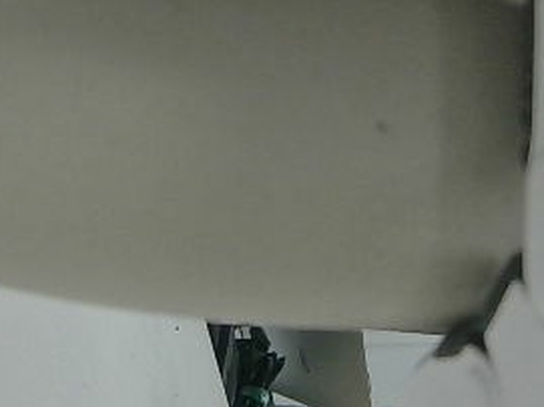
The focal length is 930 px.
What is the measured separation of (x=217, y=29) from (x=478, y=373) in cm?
4.8

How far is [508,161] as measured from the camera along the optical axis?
0.320 ft

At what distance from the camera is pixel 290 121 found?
98 mm

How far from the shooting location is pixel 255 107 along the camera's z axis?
98mm

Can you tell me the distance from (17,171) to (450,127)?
48 millimetres

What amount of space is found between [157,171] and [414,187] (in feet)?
0.091

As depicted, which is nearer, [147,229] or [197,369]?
[147,229]

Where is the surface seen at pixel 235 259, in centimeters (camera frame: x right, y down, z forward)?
(-0.4, 0.6, 10.4)

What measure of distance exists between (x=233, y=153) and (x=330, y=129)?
11 millimetres

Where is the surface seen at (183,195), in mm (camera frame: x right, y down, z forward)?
(-10, -1, 101)

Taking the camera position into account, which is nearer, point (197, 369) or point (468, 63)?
point (468, 63)

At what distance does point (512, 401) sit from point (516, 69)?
3.5 centimetres

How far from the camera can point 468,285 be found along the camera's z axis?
10.2 cm

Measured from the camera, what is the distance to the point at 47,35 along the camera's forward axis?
0.103m

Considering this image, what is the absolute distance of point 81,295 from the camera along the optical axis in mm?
115

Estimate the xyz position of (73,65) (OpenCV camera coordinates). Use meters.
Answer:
(-0.022, -0.015, 0.102)

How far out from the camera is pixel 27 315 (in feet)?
1.569

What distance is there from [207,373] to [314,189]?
0.809 metres

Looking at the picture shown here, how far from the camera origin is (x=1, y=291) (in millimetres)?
446

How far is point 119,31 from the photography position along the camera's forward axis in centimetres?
10.2
